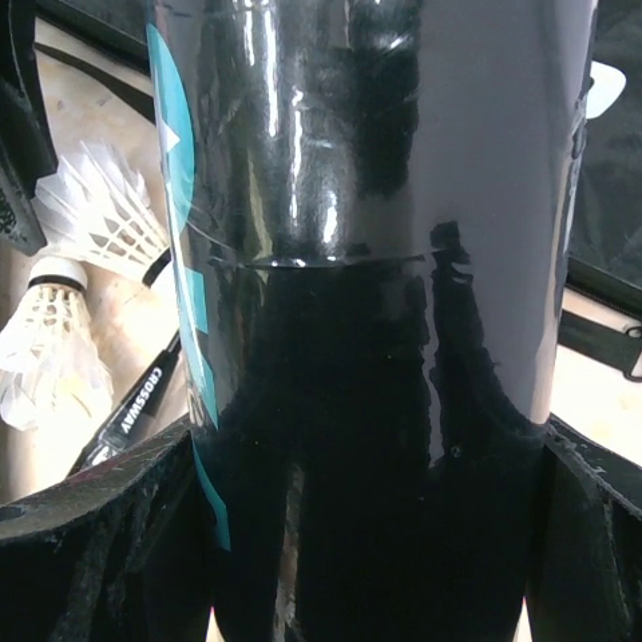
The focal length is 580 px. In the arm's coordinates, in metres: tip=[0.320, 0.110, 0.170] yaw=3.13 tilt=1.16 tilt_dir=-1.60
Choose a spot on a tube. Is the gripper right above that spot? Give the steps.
Tube: at (371, 119)
Spot straight below the gripper: (374, 404)
Offset right in the image: about -0.004 m
Offset up in the image: about 0.017 m
Image right, in the arm's axes = (cos(yaw), sin(yaw)) = (cos(3.13), sin(3.13)) = (-1.000, 0.012)
Image up, in the arm's axes = (-sin(yaw), cos(yaw)) = (-0.012, -1.000)
Move = offset right * image right + offset up * image up = -0.004 * (-1.000, 0.012) + 0.017 * (-0.012, -1.000) = (0.004, -0.017) m
New position = tip + move = (0.320, 0.110) + (0.004, -0.017) = (0.324, 0.093) m
Length of the move = sqrt(0.004^2 + (-0.017)^2) = 0.017 m
Lined up (within 0.02 m)? 0.017 < 0.02, so yes
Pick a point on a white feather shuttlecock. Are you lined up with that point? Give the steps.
White feather shuttlecock: at (103, 230)
Spot straight below the gripper: (374, 404)
Offset right in the image: about -0.129 m
Offset up in the image: about 0.101 m
Image right, in the arm's axes = (cos(yaw), sin(yaw)) = (cos(3.13), sin(3.13)) = (-1.000, 0.012)
Image up, in the arm's axes = (-sin(yaw), cos(yaw)) = (-0.012, -1.000)
Move = offset right * image right + offset up * image up = -0.129 * (-1.000, 0.012) + 0.101 * (-0.012, -1.000) = (0.128, -0.103) m
New position = tip + move = (0.320, 0.110) + (0.128, -0.103) = (0.448, 0.007) m
Length of the move = sqrt(0.128^2 + (-0.103)^2) = 0.164 m
Lined up (within 0.02 m)? 0.164 >= 0.02, so no
